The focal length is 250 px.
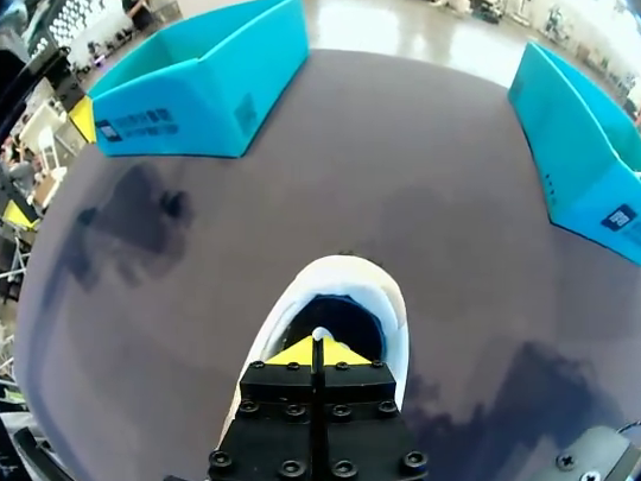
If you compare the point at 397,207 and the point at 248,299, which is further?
the point at 397,207

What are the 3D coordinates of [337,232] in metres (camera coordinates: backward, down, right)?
(-0.239, -0.008, 0.016)

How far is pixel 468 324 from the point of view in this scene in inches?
7.51

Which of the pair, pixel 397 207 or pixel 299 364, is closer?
pixel 299 364

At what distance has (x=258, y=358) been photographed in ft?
0.382

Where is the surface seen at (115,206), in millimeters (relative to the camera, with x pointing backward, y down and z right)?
(-291, -56, -319)

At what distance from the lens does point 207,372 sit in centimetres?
19.3

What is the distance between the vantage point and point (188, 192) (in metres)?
0.278

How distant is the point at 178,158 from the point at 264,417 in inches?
13.99

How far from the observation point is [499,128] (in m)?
0.287

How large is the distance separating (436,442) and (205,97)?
396 mm

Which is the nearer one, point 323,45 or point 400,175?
point 400,175

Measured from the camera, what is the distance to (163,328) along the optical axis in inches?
8.36

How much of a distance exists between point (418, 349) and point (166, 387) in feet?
0.811

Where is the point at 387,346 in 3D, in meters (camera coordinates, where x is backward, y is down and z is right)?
(-0.107, 0.050, 0.032)

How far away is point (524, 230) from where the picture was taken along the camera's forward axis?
220 millimetres

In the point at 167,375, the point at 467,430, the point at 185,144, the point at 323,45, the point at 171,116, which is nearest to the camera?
the point at 467,430

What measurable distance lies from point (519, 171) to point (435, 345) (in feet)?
0.858

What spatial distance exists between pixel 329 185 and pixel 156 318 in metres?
0.238

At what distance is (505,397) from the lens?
0.155 m

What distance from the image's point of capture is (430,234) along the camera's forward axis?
0.752ft

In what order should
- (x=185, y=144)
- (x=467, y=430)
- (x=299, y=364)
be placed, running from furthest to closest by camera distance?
(x=185, y=144), (x=467, y=430), (x=299, y=364)

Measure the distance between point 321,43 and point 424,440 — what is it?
679 mm
